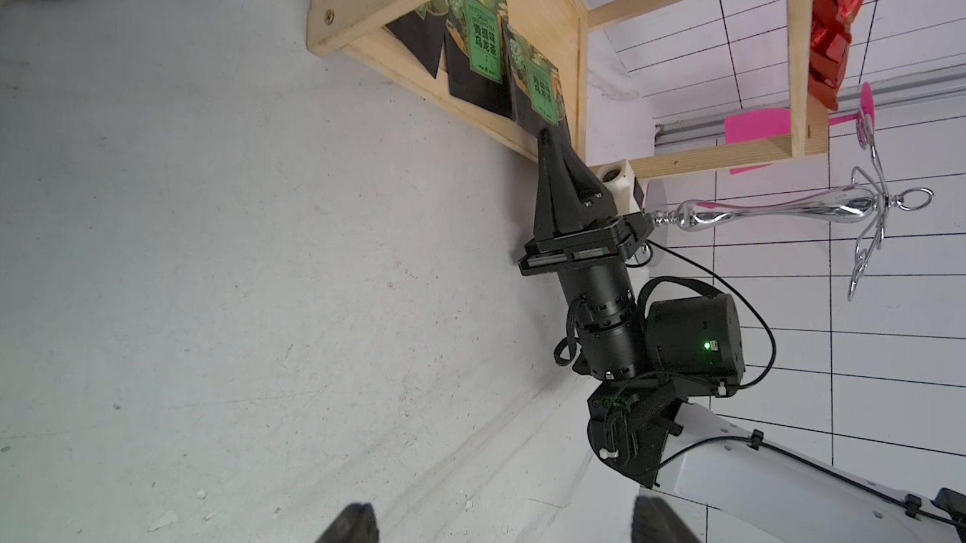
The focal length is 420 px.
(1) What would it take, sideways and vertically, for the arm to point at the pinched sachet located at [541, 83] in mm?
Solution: Lining the jaws up with the pinched sachet located at [541, 83] requires a translation of 44 mm right and 64 mm up.
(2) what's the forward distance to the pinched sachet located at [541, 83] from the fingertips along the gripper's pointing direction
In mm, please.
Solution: Along the gripper's pointing direction, the pinched sachet located at [541, 83] lies ahead of the fingertips by 347 mm.
